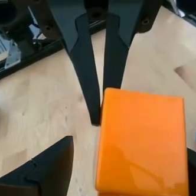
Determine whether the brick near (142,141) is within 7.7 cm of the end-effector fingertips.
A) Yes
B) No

A)

